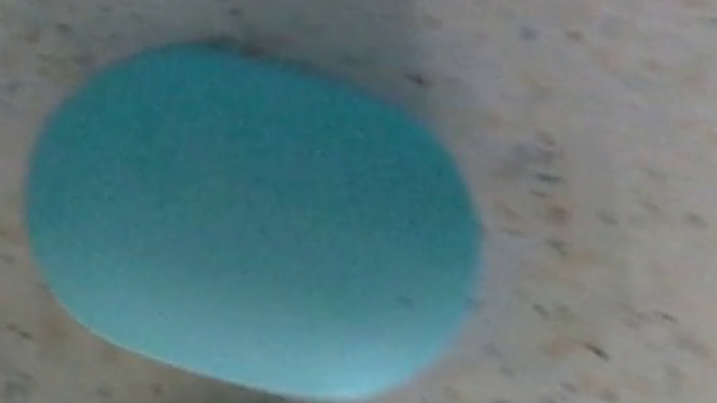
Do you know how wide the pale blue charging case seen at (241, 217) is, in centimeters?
4.1
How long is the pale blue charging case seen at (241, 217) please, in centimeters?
5.9
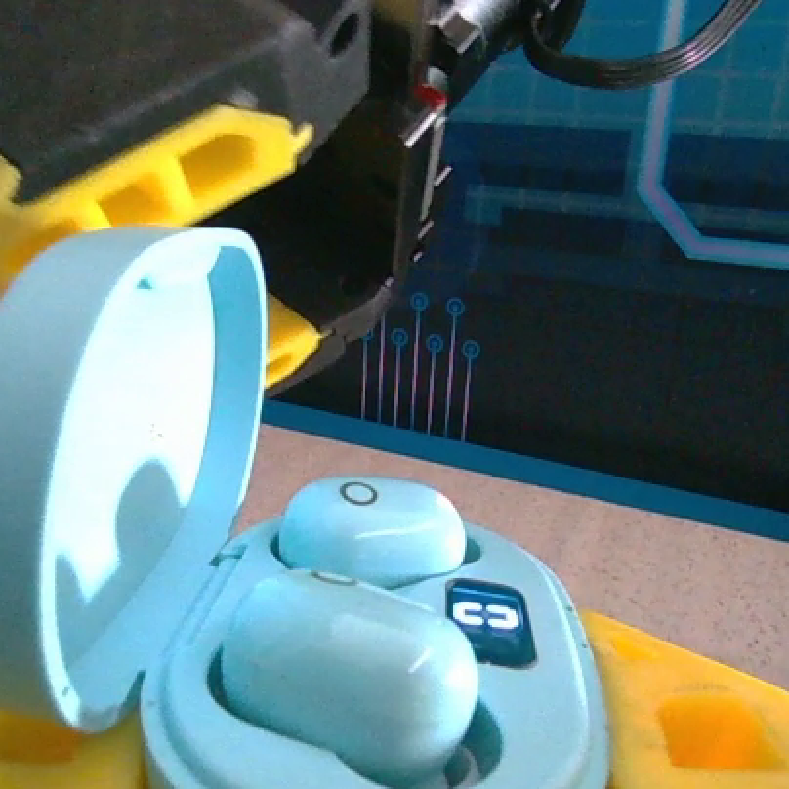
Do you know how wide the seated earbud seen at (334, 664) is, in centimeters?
1.3
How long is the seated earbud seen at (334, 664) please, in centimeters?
2.0
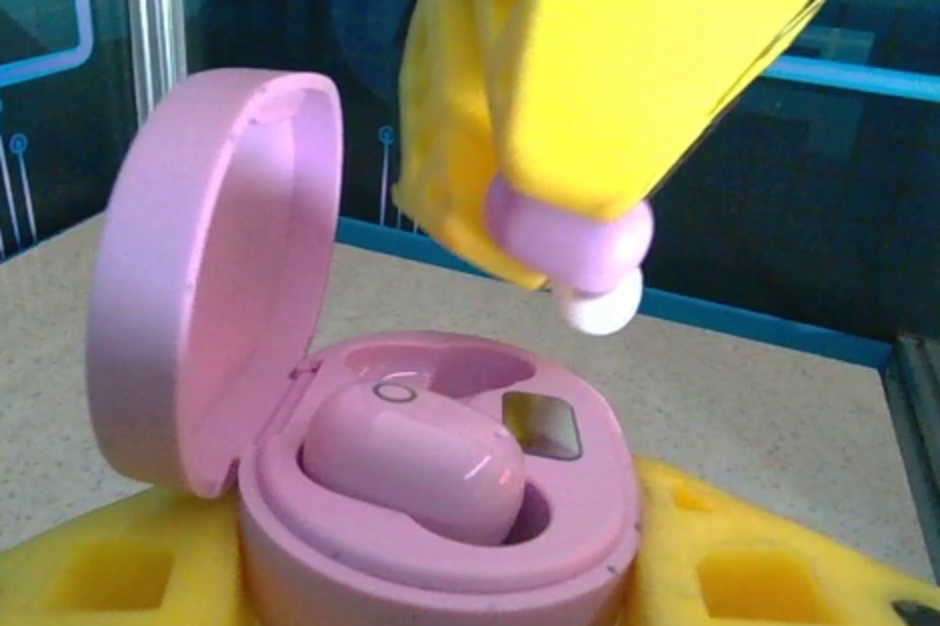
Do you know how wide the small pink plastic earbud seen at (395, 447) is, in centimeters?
1.1
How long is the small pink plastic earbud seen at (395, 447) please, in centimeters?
2.0
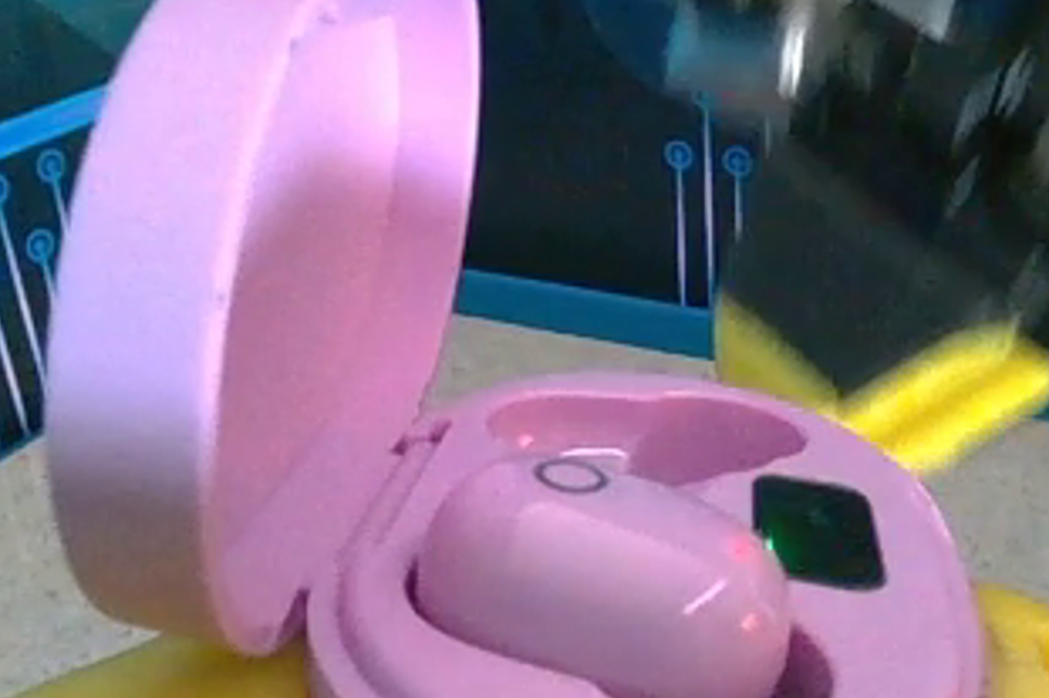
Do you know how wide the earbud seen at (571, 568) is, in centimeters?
1.0
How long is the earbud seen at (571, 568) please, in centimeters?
1.9
